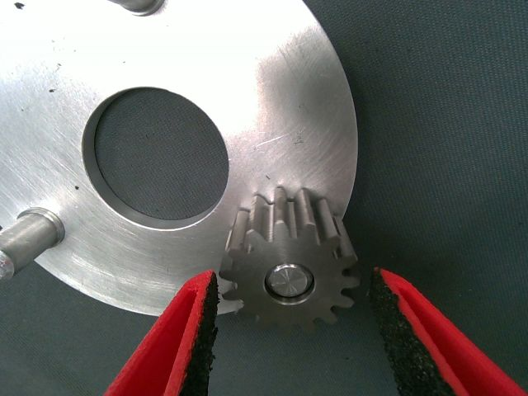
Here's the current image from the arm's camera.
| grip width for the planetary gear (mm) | 37 |
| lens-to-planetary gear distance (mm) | 89 |
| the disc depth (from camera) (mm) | 98 |
